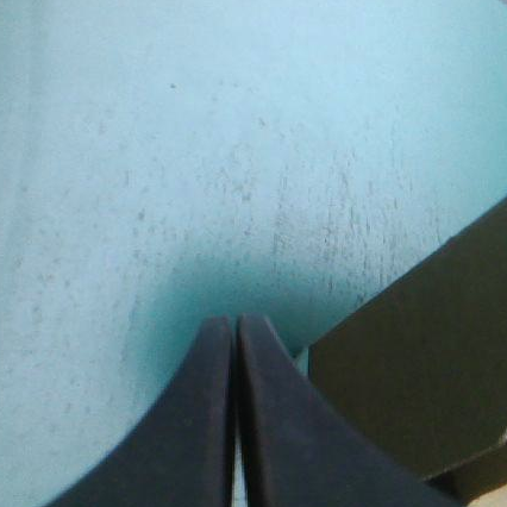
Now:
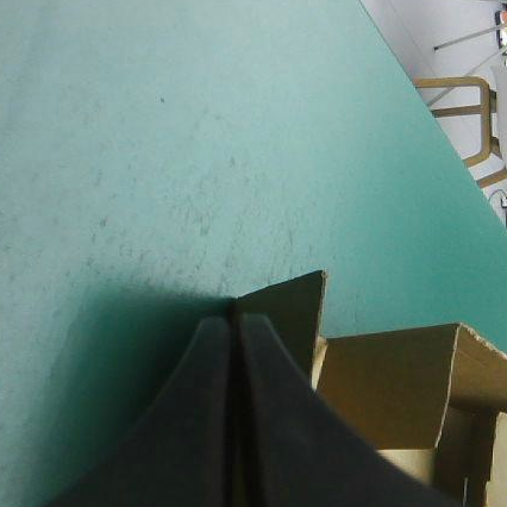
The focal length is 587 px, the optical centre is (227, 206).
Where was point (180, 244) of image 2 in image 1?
[223, 215]
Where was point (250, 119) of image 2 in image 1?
[272, 76]
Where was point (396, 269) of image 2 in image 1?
[484, 180]
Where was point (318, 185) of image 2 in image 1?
[366, 118]
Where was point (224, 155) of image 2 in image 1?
[251, 119]
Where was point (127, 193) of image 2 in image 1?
[158, 182]
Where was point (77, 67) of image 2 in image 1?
[82, 82]
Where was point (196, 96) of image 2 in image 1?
[209, 71]
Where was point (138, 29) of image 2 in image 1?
[133, 27]
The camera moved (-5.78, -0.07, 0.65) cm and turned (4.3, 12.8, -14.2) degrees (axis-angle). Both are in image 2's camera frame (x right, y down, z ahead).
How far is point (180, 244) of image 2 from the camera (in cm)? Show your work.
Same point in image 1: (223, 215)
Lens distortion: small
Without the rotation = (223, 215) rotated by (-4.3, -12.8, 14.2) degrees = (83, 242)
Shift in x = 83 - 180 = -97 px
Pixels from centre = 83 - 227 = -144 px
Depth = (focal length · move right - pixels from centre · move ahead) / shift = (587 · (-5.78) - (-144) · 0.65) / (-97) = (-3392.86 - (-93.6)) / (-97) = -3299.26 / (-97) = 34.0 cm
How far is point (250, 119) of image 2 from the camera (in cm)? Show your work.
Same point in image 1: (272, 76)
Lens distortion: small
Without the rotation = (272, 76) rotated by (-4.3, -12.8, 14.2) degrees = (167, 120)
Shift in x = 167 - 250 = -83 px
Pixels from centre = 167 - 227 = -60 px
Depth = (focal length · move right - pixels from centre · move ahead) / shift = (587 · (-5.78) - (-60) · 0.65) / (-83) = (-3392.86 - (-39)) / (-83) = -3353.86 / (-83) = 40.4 cm
